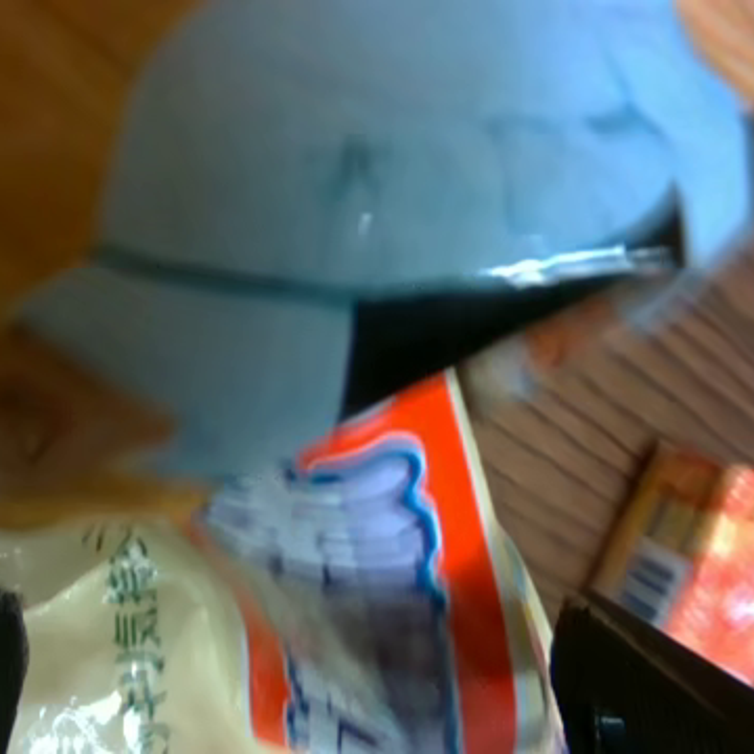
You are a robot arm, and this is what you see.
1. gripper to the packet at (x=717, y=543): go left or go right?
Right for the packet at (x=717, y=543).
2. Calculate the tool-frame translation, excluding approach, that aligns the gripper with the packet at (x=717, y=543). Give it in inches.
Move the gripper 4.1 inches to the right and 1.3 inches down.
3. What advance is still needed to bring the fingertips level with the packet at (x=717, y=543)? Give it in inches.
About 2.3 inches along the axis.
